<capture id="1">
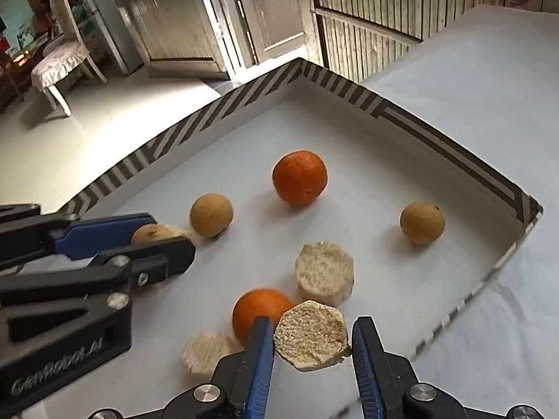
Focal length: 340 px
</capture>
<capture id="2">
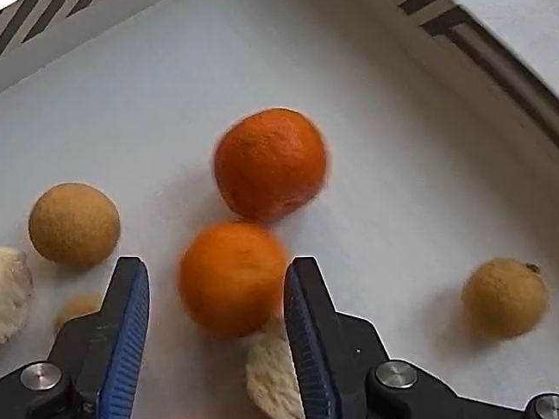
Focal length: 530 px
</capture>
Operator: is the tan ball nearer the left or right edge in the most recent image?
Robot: Left.
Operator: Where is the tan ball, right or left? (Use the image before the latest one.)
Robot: Right.
